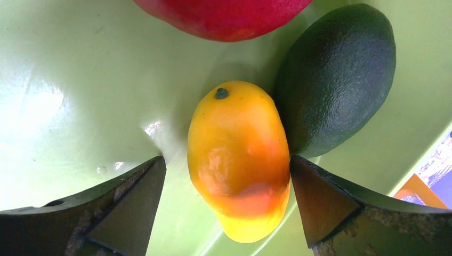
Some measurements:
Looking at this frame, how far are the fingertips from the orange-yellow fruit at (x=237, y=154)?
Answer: 1.7 in in a straight line.
